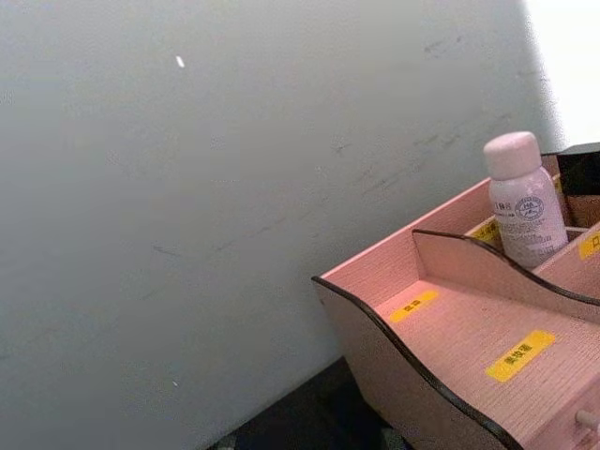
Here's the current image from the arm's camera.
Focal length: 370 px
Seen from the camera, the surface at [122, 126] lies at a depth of 0.325 m.
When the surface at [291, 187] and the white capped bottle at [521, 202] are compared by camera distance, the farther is the surface at [291, 187].
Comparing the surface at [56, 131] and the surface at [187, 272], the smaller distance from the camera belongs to the surface at [56, 131].
